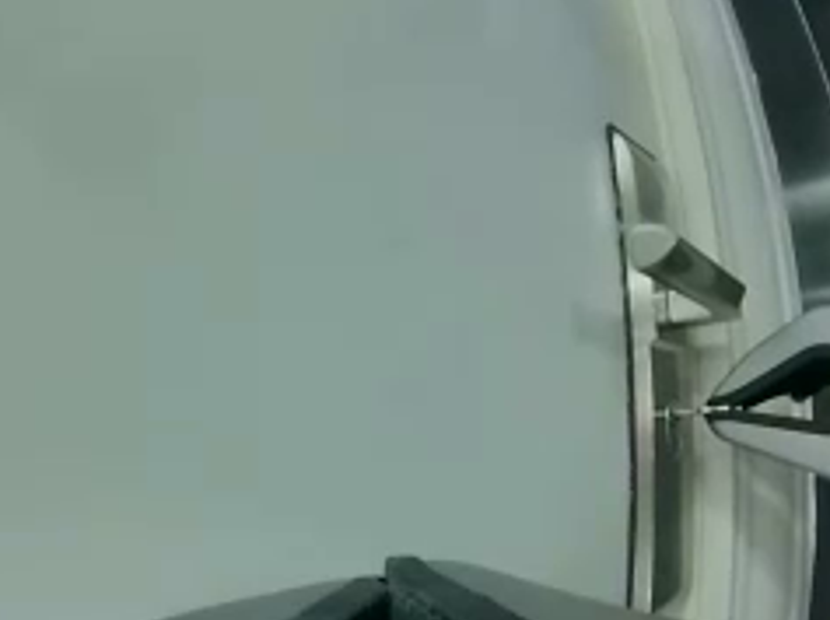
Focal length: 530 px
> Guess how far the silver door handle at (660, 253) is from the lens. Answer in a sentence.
The depth is 21.9 cm.
